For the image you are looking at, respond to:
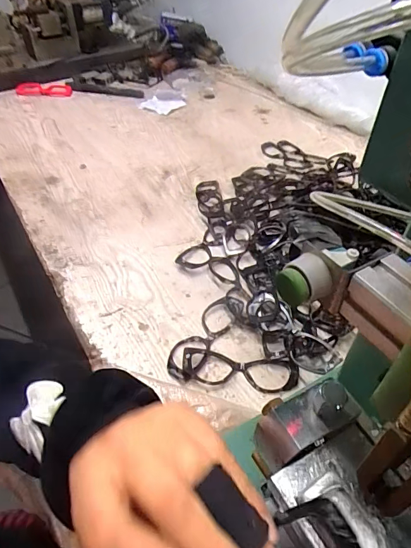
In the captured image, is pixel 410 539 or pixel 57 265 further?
pixel 57 265

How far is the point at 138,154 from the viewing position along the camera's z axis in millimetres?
874

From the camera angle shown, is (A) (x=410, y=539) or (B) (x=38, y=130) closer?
(A) (x=410, y=539)

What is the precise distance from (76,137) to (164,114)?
23.3 cm

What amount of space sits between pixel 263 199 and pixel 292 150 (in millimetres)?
227

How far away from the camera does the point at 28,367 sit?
32.1 cm

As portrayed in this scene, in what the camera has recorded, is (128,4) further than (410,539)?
Yes

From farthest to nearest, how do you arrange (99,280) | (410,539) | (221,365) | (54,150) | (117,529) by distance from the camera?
1. (54,150)
2. (99,280)
3. (221,365)
4. (410,539)
5. (117,529)

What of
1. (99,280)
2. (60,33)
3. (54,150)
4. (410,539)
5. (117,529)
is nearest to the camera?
(117,529)

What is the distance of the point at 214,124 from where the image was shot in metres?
0.981

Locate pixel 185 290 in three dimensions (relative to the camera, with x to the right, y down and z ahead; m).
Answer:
(-0.030, 0.025, 0.608)

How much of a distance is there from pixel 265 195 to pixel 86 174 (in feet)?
1.187

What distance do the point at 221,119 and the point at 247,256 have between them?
500 millimetres

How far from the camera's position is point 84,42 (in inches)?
41.54

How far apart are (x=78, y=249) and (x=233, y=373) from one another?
328 mm

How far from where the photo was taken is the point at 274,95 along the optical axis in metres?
1.098

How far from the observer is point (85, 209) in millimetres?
728

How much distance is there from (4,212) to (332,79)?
4.038 ft

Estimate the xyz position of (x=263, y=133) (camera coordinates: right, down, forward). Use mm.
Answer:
(143, -342, 973)

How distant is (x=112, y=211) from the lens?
0.725m

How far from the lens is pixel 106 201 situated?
0.747 metres

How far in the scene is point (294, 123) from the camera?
1.026 metres

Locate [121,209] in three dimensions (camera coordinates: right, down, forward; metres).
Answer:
(-0.155, -0.119, 0.733)
